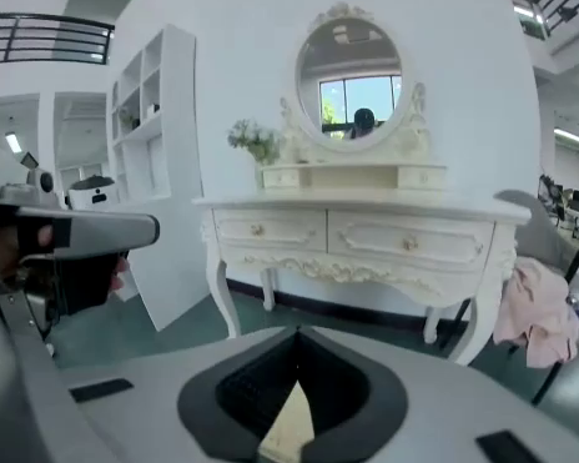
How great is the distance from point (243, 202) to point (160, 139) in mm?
1358

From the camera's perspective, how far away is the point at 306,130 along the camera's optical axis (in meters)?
0.779

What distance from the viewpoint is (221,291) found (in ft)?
2.473

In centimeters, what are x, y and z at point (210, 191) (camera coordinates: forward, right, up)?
(118.0, -52.1, 26.2)

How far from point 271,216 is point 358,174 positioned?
15.85 inches

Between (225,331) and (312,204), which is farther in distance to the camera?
(225,331)

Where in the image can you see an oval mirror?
(355, 77)

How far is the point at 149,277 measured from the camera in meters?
0.933

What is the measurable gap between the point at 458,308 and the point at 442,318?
10.2 cm

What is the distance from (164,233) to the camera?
3.305 ft

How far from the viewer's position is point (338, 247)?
1.578 ft

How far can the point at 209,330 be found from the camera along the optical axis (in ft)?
3.296

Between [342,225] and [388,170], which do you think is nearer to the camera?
[342,225]

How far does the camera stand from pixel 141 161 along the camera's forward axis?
1341 mm

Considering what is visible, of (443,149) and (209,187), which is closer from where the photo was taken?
(443,149)

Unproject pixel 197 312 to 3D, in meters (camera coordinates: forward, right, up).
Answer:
(1.154, -0.622, -0.546)

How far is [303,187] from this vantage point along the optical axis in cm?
77.3

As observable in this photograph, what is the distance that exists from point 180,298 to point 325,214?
3.782 feet
